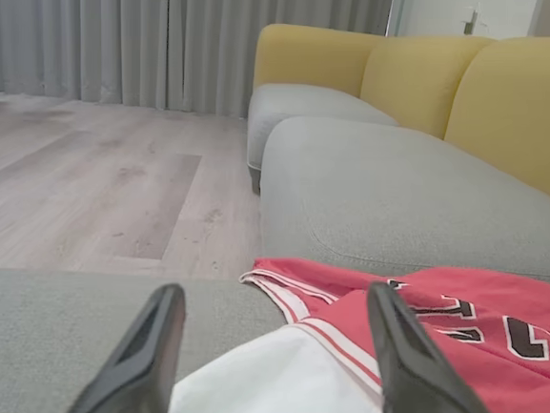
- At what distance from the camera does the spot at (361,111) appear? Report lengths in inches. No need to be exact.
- around 77 inches
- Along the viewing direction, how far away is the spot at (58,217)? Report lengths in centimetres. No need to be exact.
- around 141 centimetres
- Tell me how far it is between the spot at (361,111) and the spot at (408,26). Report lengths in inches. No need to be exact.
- around 54 inches
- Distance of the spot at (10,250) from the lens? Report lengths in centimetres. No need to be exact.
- around 116 centimetres
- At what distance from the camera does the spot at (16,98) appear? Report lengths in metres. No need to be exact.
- around 3.23 metres
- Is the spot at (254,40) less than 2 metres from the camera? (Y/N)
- N
